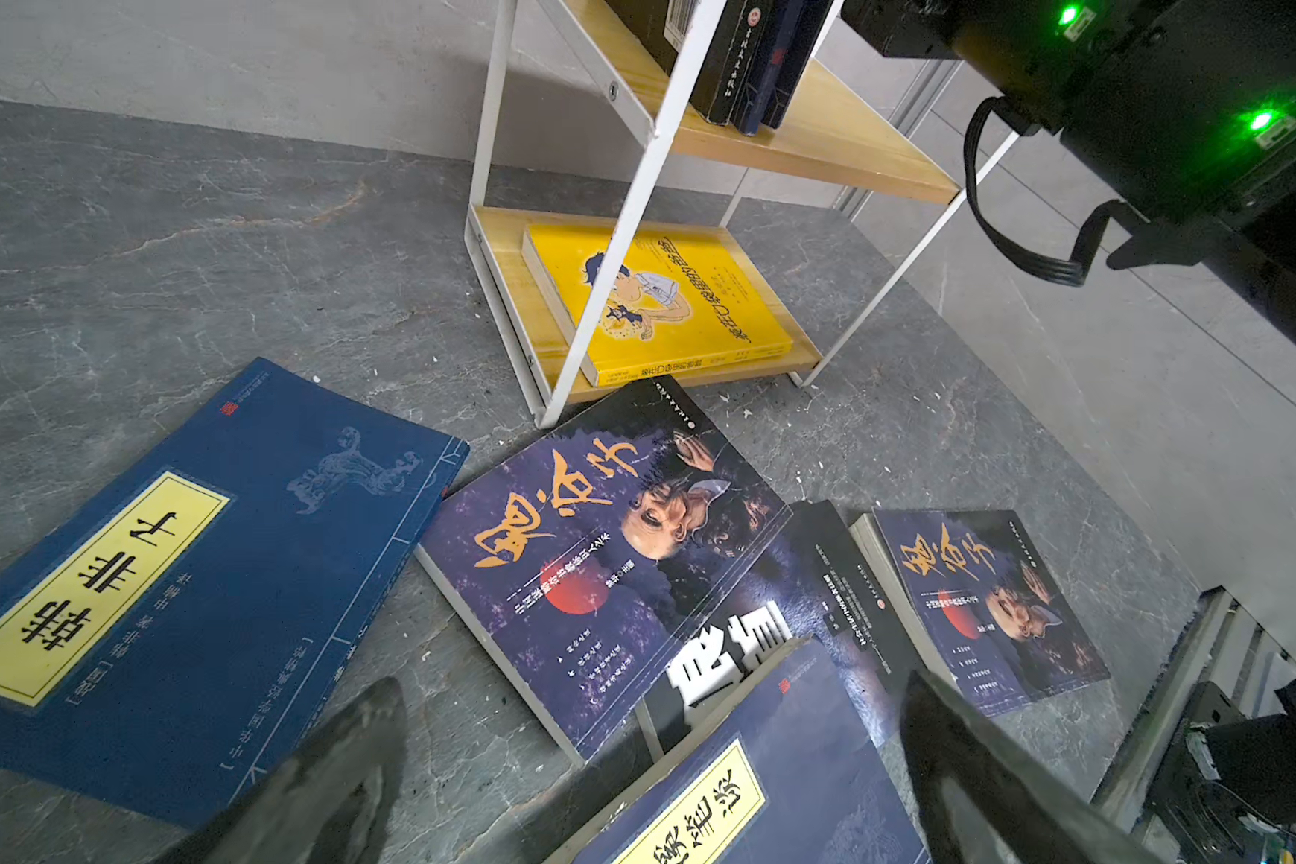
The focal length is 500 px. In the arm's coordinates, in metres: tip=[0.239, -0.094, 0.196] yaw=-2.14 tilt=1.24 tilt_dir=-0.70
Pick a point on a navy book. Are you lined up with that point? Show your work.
Navy book: pixel (147, 656)
Going straight down, the gripper lands at: (511, 833)
Offset right in the picture ≈ -0.158 m
Offset up in the picture ≈ 0.047 m
Picture right, in the arm's axes = (cos(yaw), sin(yaw)) = (cos(-2.14), sin(-2.14)) = (-0.539, -0.842)
Picture up, in the arm's axes = (-sin(yaw), cos(yaw)) = (0.842, -0.539)
Move = offset right · picture right + offset up · picture up = -0.158 · (-0.539, -0.842) + 0.047 · (0.842, -0.539) = (0.125, 0.108) m
New position = tip + move = (0.239, -0.094) + (0.125, 0.108) = (0.364, 0.014) m
Distance to move = √(0.125² + 0.108²) = 0.165 m
Lined up (within 0.02 m)? 0.165 ≥ 0.02, so no
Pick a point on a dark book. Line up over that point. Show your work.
Dark book: pixel (585, 553)
Going straight down, the gripper lands at: (511, 833)
Offset right in the picture ≈ 0.015 m
Offset up in the picture ≈ 0.118 m
Picture right, in the arm's axes = (cos(yaw), sin(yaw)) = (cos(-2.14), sin(-2.14)) = (-0.539, -0.842)
Picture up, in the arm's axes = (-sin(yaw), cos(yaw)) = (0.842, -0.539)
Move = offset right · picture right + offset up · picture up = 0.015 · (-0.539, -0.842) + 0.118 · (0.842, -0.539) = (0.091, -0.076) m
New position = tip + move = (0.239, -0.094) + (0.091, -0.076) = (0.330, -0.170) m
Distance to move = √(0.091² + (-0.076)²) = 0.119 m
Lined up already (within 0.02 m)? 0.119 ≥ 0.02, so no
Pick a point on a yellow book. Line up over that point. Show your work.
Yellow book: pixel (684, 314)
Going straight down, the gripper lands at: (511, 833)
Offset right in the picture ≈ 0.073 m
Offset up in the picture ≈ 0.324 m
Picture right, in the arm's axes = (cos(yaw), sin(yaw)) = (cos(-2.14), sin(-2.14)) = (-0.539, -0.842)
Picture up, in the arm's axes = (-sin(yaw), cos(yaw)) = (0.842, -0.539)
Move = offset right · picture right + offset up · picture up = 0.073 · (-0.539, -0.842) + 0.324 · (0.842, -0.539) = (0.233, -0.236) m
New position = tip + move = (0.239, -0.094) + (0.233, -0.236) = (0.472, -0.330) m
Distance to move = √(0.233² + (-0.236)²) = 0.332 m
Lined up already (within 0.02 m)? 0.332 ≥ 0.02, so no
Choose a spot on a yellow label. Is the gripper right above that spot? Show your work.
Yellow label: pixel (103, 566)
Going straight down, the gripper lands at: (511, 833)
Offset right in the picture ≈ -0.191 m
Offset up in the picture ≈ 0.077 m
Picture right, in the arm's axes = (cos(yaw), sin(yaw)) = (cos(-2.14), sin(-2.14)) = (-0.539, -0.842)
Picture up, in the arm's axes = (-sin(yaw), cos(yaw)) = (0.842, -0.539)
Move = offset right · picture right + offset up · picture up = -0.191 · (-0.539, -0.842) + 0.077 · (0.842, -0.539) = (0.168, 0.119) m
New position = tip + move = (0.239, -0.094) + (0.168, 0.119) = (0.407, 0.025) m
Distance to move = √(0.168² + 0.119²) = 0.206 m
Lined up (within 0.02 m)? 0.206 ≥ 0.02, so no
